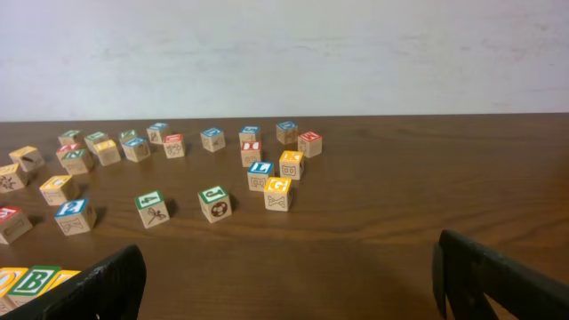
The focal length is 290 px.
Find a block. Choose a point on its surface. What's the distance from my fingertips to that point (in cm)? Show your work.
Where the fingertips would meet: at (281, 264), depth ≈ 9.5 cm
Block: at (214, 196), depth ≈ 34.9 cm
Forward = object depth - fingertip depth = 34.9 - 9.5 = 25.4 cm
Right of the fingertips ≈ -8.1 cm
Down from the fingertips ≈ 1.1 cm
Straight-line distance = √(forward² + right² + down²) = √(25.4² + (-8.1)² + 1.1²) = 26.7 cm
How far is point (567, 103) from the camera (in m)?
0.56
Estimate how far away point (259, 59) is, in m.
0.56
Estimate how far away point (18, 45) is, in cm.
58.8
